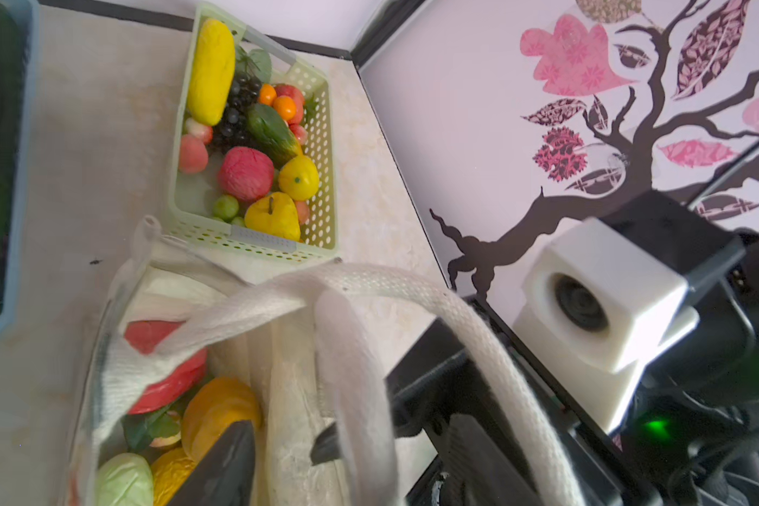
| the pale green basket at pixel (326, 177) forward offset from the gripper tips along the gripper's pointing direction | 43.7 centimeters |
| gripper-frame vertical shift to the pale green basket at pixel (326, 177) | Down: 7.9 centimeters |
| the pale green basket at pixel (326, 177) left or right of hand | Left |
